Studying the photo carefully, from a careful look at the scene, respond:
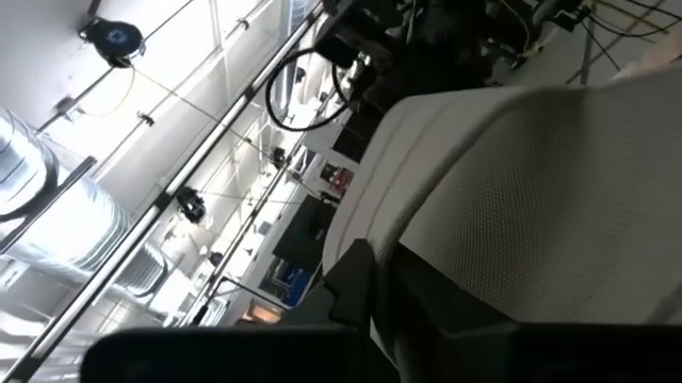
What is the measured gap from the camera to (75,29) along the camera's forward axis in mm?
2024

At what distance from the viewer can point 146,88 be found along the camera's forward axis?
2758mm

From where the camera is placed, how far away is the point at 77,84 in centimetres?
220.0

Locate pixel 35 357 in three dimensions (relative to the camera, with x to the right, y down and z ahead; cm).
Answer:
(-178.4, 94.5, 197.9)

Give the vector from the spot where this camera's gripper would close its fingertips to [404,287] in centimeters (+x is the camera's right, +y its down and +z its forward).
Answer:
(0.3, 0.1, -3.5)

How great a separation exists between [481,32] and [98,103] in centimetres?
288.0

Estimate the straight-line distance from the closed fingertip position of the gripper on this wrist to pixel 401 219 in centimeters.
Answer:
2.1

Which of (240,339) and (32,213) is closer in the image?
(240,339)

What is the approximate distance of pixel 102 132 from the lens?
8.378 feet

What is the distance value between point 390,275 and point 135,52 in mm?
2582

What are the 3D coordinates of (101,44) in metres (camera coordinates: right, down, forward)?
(-1.471, -0.916, 2.071)

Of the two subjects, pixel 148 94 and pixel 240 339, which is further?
pixel 148 94

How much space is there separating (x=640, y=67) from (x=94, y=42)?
2599 millimetres

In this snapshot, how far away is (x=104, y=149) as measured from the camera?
2.630m

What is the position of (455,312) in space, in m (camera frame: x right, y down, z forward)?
(0.020, 0.021, 0.062)

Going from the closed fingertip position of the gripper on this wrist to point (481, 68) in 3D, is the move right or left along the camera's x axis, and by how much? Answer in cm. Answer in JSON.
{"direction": "right", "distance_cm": 8.6}

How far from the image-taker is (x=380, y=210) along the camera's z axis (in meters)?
0.107

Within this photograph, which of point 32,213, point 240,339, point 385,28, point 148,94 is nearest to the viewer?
point 240,339

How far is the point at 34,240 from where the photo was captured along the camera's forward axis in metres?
1.958

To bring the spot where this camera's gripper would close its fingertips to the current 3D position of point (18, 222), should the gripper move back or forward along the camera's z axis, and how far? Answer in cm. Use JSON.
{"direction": "forward", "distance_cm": 169.8}

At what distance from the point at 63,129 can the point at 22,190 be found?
2.336 ft

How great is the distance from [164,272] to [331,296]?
4381mm

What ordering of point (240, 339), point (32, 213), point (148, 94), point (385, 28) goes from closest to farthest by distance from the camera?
point (240, 339), point (385, 28), point (32, 213), point (148, 94)

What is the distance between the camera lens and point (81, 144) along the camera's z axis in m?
2.428

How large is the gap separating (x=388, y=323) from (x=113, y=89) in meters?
3.012

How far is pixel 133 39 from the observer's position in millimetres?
2111
